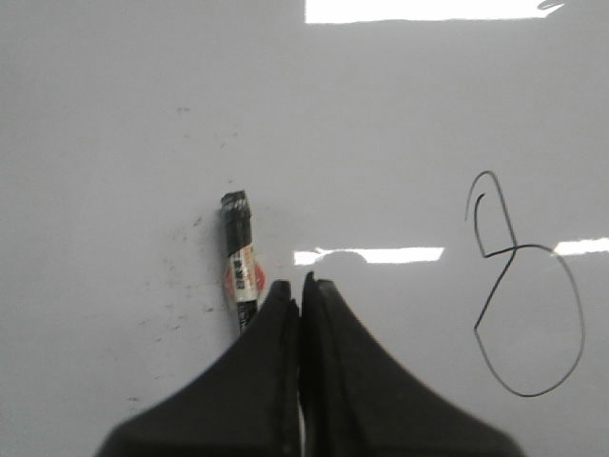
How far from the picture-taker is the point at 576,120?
0.400 meters

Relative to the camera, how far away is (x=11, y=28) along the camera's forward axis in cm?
37.2

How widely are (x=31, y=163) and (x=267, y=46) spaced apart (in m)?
0.206

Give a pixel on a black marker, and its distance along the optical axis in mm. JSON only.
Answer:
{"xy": [240, 271], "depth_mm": 331}

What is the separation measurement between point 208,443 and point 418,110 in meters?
0.372

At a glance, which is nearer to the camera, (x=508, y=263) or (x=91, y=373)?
(x=91, y=373)

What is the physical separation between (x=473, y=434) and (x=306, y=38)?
37.8cm

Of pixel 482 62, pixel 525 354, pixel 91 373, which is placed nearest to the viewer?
pixel 91 373

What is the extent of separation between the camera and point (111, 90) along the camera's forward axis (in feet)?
1.219

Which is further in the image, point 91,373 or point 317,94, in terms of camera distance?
point 317,94

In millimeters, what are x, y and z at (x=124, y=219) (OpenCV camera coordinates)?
(-138, 9, 356)

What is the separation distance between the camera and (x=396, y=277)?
367mm

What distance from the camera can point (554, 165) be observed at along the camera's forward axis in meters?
0.392

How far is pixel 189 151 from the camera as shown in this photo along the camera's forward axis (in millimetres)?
369

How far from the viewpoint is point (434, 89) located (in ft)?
1.299

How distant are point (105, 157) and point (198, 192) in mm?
76

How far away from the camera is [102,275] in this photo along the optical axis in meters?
0.349

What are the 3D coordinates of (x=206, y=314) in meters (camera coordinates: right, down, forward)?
(-0.074, 0.080, 0.351)
